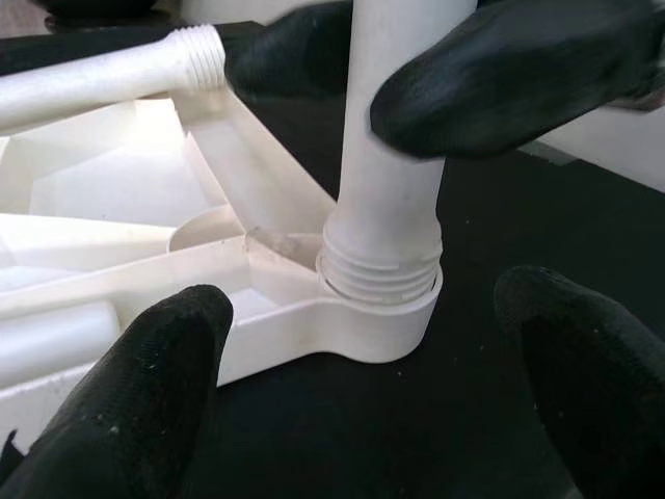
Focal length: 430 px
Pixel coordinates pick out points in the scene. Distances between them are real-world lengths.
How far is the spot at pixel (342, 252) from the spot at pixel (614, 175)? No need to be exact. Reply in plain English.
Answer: Close to 363 millimeters.
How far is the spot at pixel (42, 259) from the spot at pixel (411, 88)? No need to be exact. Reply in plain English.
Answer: Close to 205 millimeters.
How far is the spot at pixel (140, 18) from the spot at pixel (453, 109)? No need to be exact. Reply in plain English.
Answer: Close to 1090 millimeters.
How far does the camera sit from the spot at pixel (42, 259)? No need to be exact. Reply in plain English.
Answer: The camera is 199 millimeters from the spot at pixel (42, 259).
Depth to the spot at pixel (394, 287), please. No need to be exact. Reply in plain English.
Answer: 166 millimeters, roughly.
